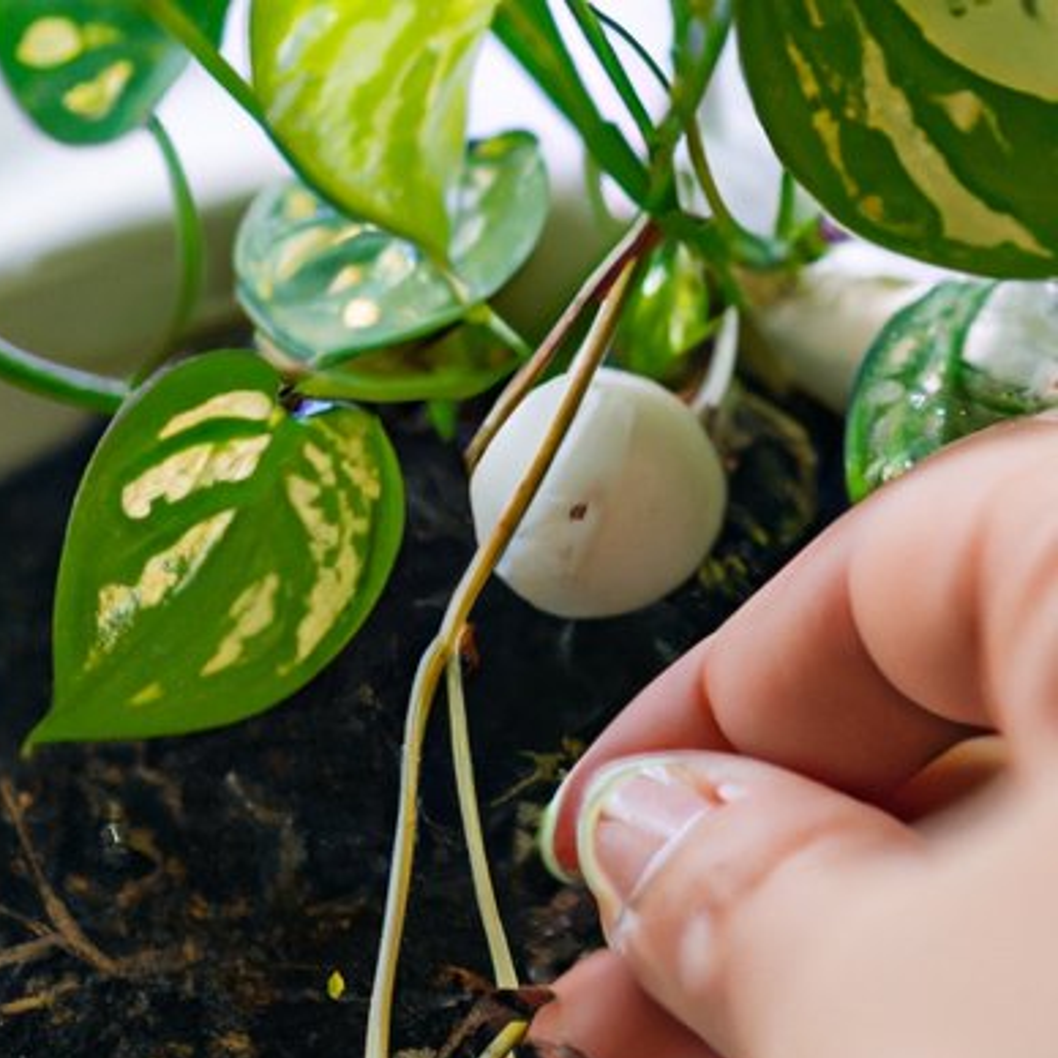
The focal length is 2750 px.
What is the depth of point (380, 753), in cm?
30.3
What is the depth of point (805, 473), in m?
0.325
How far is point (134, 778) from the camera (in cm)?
30.8
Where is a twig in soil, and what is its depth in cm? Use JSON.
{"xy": [50, 895], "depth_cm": 29.7}
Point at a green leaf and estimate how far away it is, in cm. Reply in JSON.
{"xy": [216, 554], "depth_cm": 25.7}
